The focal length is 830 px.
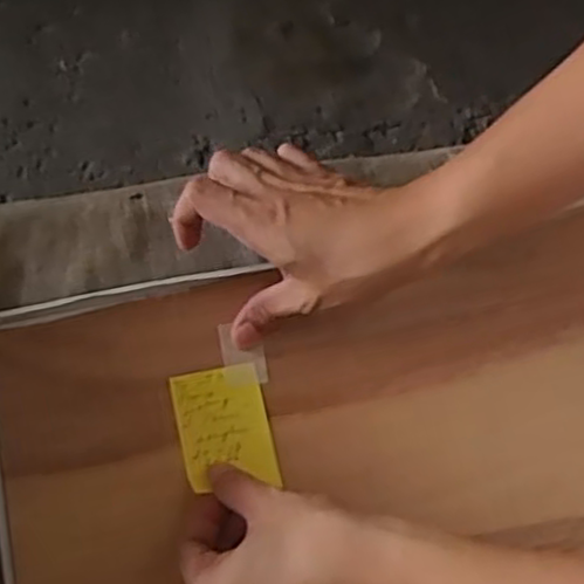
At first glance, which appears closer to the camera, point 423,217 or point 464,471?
point 423,217

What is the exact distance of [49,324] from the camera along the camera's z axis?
486mm

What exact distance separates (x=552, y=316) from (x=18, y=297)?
325 millimetres

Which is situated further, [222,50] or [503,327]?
[222,50]

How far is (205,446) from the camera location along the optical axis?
47.0cm

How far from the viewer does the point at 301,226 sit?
1.459ft

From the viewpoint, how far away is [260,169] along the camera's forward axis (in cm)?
47.9

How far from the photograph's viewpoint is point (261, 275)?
1.653 feet

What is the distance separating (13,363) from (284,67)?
108.2 cm

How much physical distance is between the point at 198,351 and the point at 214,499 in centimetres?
9.0

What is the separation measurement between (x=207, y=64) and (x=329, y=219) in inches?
42.75

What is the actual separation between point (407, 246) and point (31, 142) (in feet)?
3.680

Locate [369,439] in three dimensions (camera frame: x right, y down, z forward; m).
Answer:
(0.044, 0.084, 0.480)

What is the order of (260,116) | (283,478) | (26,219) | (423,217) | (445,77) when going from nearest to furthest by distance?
(423,217), (283,478), (26,219), (260,116), (445,77)

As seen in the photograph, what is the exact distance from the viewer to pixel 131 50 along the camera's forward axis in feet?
4.803

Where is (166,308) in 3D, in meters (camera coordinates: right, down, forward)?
(-0.076, 0.010, 0.502)

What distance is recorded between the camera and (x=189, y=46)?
1.480m

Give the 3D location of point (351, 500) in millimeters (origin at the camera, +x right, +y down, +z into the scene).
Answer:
(33, 116, 466)

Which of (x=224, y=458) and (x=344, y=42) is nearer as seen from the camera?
(x=224, y=458)

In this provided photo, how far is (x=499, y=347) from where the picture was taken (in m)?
0.504

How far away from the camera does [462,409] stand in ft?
1.605

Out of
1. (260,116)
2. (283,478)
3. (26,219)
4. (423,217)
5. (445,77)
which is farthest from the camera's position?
(445,77)

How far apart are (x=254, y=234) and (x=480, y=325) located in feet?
0.509
